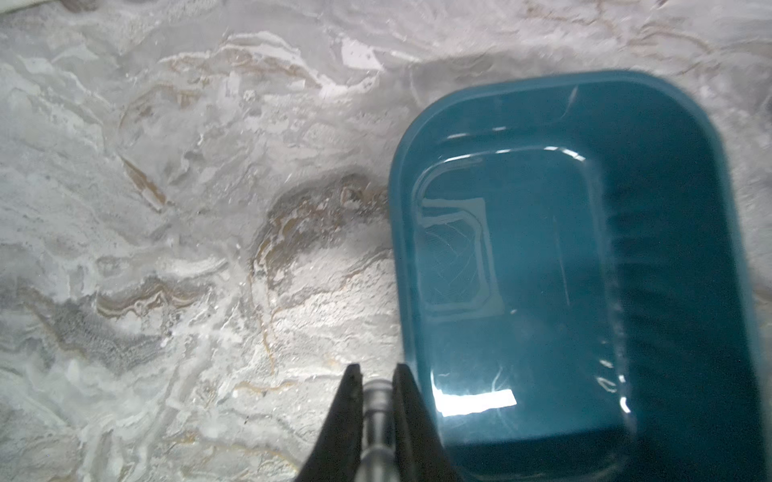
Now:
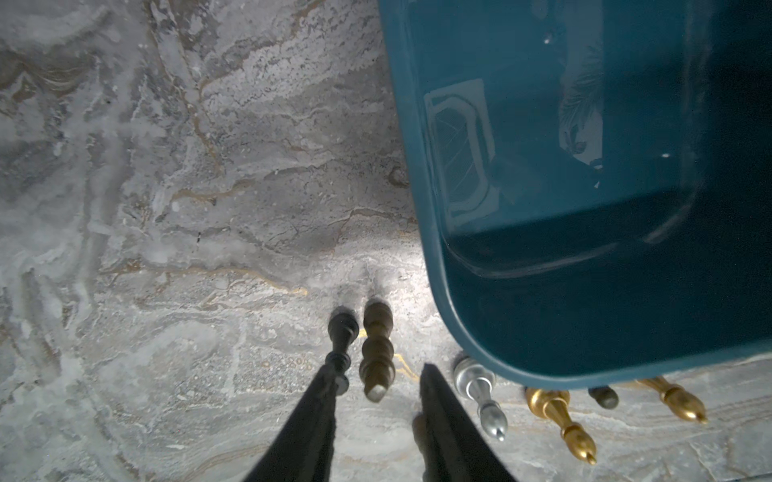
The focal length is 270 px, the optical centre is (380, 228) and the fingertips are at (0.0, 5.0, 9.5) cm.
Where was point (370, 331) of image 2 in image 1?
out of view
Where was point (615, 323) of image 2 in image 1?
out of view
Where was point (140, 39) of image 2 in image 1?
[241, 280]
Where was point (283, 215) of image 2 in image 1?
[314, 410]
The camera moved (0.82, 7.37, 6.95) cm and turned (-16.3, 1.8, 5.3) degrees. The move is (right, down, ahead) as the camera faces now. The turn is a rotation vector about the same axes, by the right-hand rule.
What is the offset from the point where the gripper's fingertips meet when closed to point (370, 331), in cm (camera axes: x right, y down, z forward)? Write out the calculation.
Match in image 1: out of view, so can't triangulate
Depth by eye ~ 14.5 cm
Right of the camera ~ -0.6 cm
Down from the camera ~ 5.2 cm
Offset = (right, down, depth) - fingertips = (-0.6, 5.2, 14.5) - (0.0, 5.0, 9.5) = (-0.6, 0.2, 5.0) cm
If I closed now, would that point be between the fingertips? no
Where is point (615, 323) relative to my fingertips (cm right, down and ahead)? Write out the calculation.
Match in image 1: out of view, so can't triangulate
Depth by eye ~ 11.0 cm
Right of the camera ~ 9.6 cm
Down from the camera ~ 3.6 cm
Offset = (right, down, depth) - fingertips = (9.6, 3.6, 11.0) - (0.0, 5.0, 9.5) = (9.6, -1.4, 1.5) cm
If I closed now, would that point be between the fingertips? no
